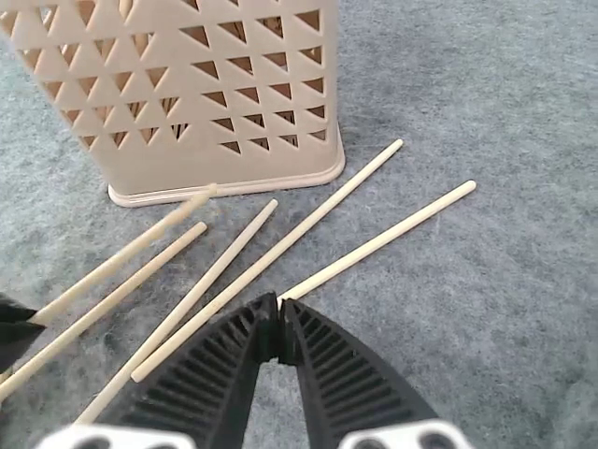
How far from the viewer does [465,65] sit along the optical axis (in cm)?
31.0

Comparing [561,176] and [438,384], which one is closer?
[438,384]

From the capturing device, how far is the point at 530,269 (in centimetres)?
19.8

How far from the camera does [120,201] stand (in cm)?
24.1

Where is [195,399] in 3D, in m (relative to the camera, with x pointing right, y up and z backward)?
(-0.023, -0.035, -0.085)

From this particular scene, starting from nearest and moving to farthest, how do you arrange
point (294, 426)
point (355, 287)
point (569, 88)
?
point (294, 426), point (355, 287), point (569, 88)

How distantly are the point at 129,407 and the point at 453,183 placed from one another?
0.643 feet

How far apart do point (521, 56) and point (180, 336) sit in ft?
0.987

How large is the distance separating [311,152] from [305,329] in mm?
139

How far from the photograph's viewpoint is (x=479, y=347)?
0.591 ft

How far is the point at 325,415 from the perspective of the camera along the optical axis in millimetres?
83

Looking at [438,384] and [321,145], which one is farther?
[321,145]

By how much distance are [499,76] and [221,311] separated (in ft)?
0.820

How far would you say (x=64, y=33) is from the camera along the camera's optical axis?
0.574 feet

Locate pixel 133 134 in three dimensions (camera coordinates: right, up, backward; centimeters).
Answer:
(-8.9, 4.6, -21.5)

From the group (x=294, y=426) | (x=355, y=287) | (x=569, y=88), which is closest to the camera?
(x=294, y=426)

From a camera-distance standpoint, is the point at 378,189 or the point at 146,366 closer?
the point at 146,366

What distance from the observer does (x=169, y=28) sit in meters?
0.176

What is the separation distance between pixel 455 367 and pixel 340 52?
25.5 centimetres

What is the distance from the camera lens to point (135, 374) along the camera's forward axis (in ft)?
0.609

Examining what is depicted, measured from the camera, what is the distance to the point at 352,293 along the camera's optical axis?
199 millimetres

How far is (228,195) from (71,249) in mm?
88

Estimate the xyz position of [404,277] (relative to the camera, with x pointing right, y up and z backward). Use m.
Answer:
(0.046, -0.025, -0.201)
